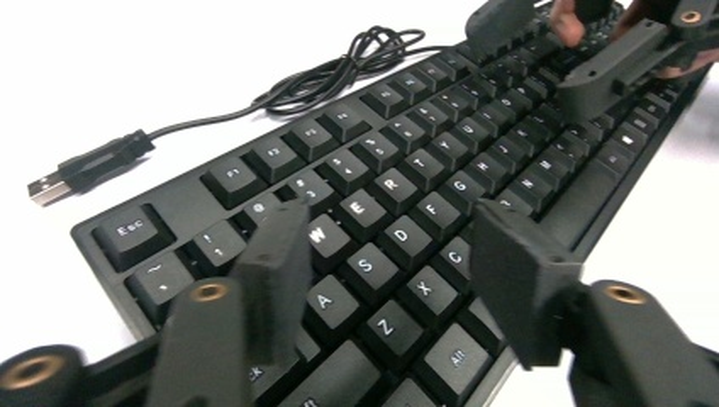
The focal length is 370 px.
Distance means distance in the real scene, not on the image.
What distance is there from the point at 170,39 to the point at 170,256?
16.3cm

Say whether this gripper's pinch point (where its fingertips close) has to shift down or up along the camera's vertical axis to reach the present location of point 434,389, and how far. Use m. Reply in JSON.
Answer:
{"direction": "down", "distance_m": 0.047}

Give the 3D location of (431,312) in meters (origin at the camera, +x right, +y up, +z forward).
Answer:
(0.024, -0.036, 0.120)

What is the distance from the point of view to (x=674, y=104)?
0.782 feet

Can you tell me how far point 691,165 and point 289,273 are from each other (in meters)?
0.260

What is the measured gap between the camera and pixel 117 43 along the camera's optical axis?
20.7 cm

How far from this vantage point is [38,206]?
5.48 inches

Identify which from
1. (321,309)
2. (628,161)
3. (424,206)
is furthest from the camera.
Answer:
(628,161)

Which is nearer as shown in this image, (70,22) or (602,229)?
(602,229)

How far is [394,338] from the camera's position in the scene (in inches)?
4.43

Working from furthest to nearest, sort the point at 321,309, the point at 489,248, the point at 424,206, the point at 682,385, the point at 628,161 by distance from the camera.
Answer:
1. the point at 628,161
2. the point at 424,206
3. the point at 321,309
4. the point at 489,248
5. the point at 682,385

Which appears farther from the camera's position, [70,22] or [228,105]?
[70,22]

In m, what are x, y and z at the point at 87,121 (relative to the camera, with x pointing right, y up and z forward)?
(-0.126, 0.038, 0.169)

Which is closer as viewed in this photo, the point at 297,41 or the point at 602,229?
the point at 602,229

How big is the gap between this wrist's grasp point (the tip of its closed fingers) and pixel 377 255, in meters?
0.018

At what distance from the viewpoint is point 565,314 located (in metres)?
0.068

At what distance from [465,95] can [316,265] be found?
12.6 centimetres

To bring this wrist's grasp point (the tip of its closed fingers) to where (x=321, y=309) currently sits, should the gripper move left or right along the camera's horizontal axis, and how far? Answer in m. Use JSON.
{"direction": "left", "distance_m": 0.021}

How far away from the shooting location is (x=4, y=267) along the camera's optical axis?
0.124 metres

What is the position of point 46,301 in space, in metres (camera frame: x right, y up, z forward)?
(-0.103, -0.032, 0.120)

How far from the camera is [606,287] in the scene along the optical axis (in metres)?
0.065

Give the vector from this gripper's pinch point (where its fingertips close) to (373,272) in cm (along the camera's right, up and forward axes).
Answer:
(-0.5, -1.6, 1.0)

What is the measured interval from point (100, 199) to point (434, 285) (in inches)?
5.26

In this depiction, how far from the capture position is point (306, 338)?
0.109 m

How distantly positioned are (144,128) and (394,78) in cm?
12.4

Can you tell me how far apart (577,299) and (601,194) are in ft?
0.420

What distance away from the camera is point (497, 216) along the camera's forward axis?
0.281 ft
